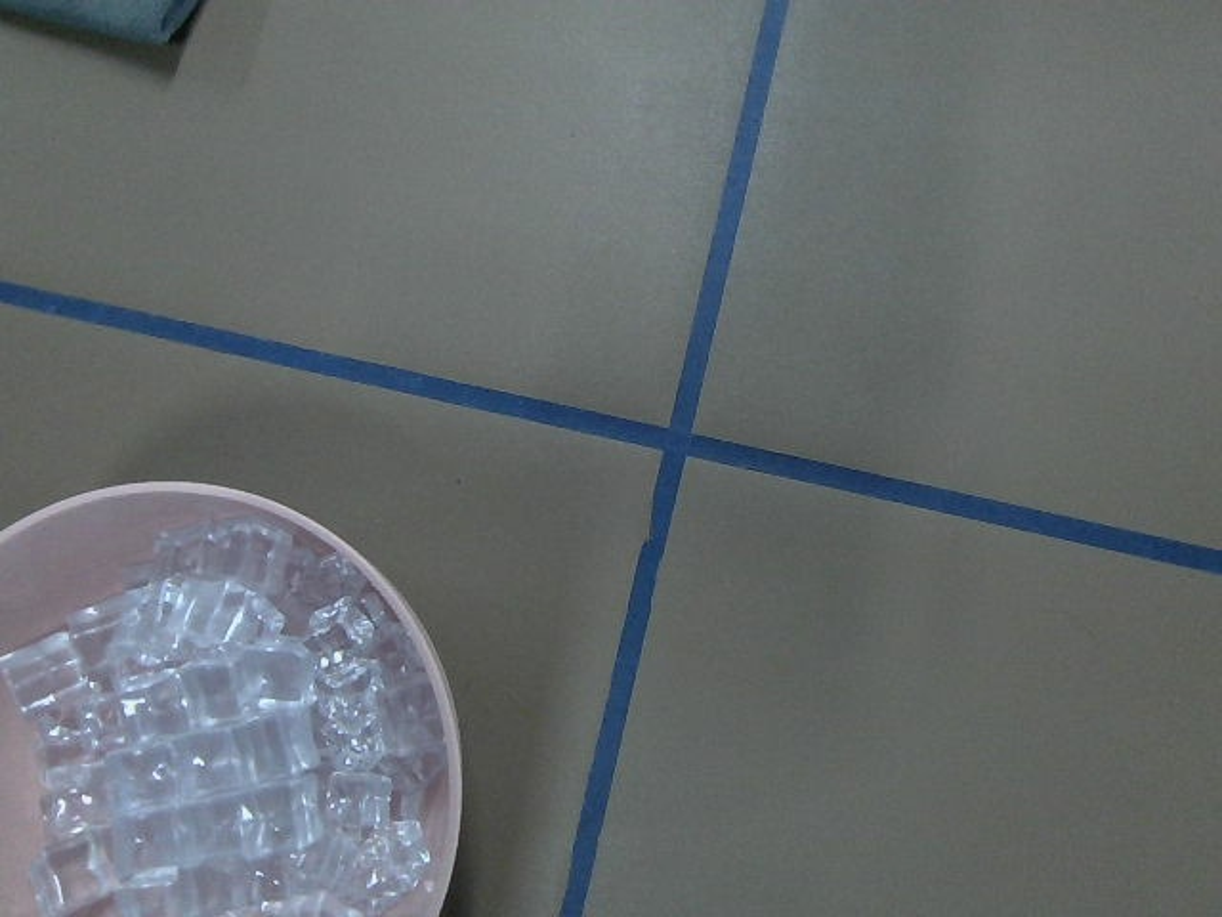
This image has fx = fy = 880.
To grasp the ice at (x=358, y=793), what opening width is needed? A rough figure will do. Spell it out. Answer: twenty-two millimetres
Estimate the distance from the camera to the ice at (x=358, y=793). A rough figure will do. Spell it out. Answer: three hundred twenty-five millimetres
